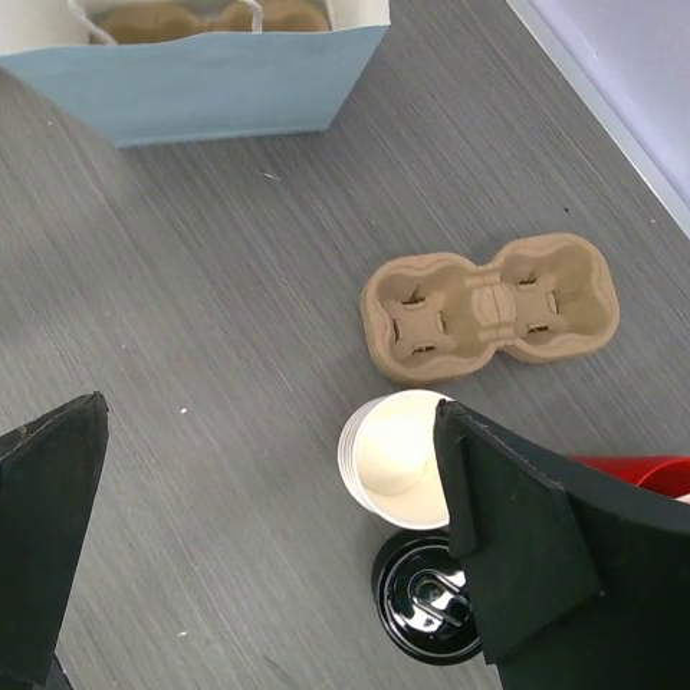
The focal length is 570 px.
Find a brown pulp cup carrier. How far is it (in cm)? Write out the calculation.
Position in the image: (440, 312)
Opposite edges: (365, 329), (613, 285)
Span in the image = √((613 − 365)² + (329 − 285)²) = 252 px
Physical span ≈ 21.7 cm
Distance from the camera = focal length × physical span ÷ span in the image = 570 × 21.7 ÷ 252 = 49.1 cm
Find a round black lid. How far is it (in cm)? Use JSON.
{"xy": [417, 581], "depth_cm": 42.9}
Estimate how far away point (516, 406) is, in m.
0.516
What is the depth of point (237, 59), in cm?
37.2
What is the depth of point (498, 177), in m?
0.560
